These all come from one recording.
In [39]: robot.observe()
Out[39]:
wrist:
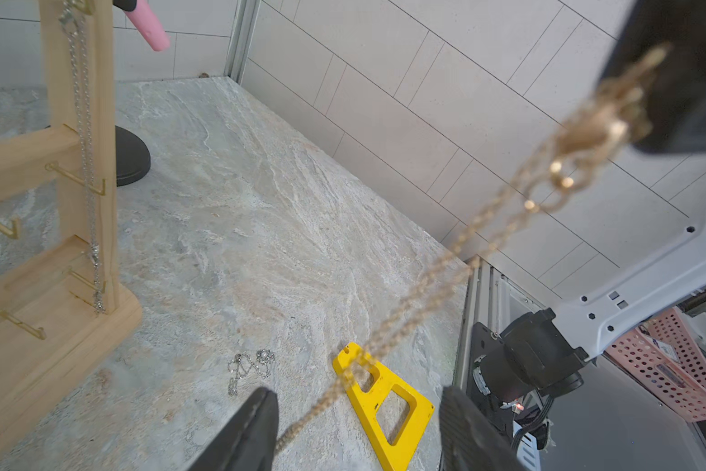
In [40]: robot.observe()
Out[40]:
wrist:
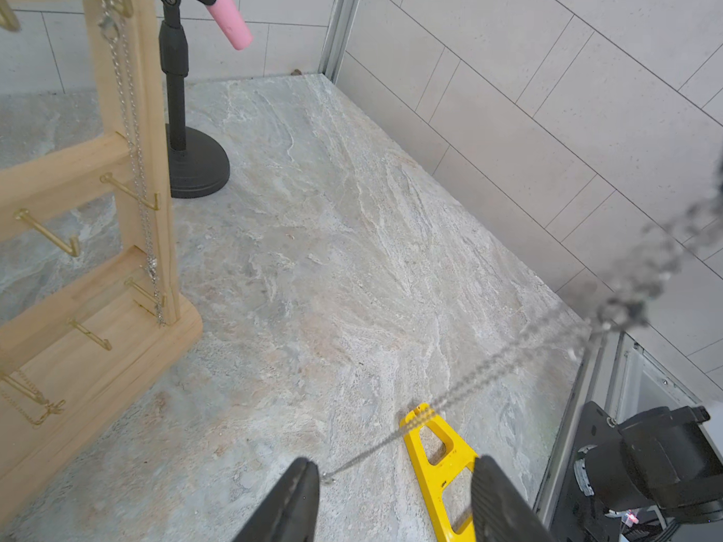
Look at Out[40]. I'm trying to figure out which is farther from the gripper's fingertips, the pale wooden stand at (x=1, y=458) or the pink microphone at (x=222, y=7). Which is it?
pink microphone

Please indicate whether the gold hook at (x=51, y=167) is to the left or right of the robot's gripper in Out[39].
left

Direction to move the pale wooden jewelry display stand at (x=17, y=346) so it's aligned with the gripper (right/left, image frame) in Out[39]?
right

